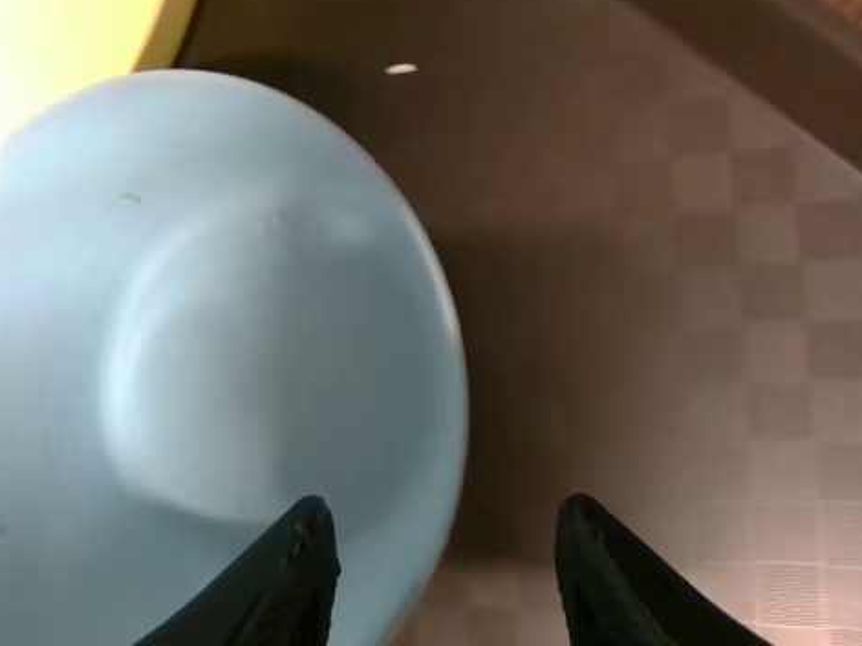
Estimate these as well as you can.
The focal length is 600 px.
[request] Advance the TCP 3 centimetres along its approach direction: would it remain short of the light blue bowl at (161, 335)?
[reply] Yep.
[request] The light blue bowl at (161, 335), left of the hand or right of it?
[reply] Left.
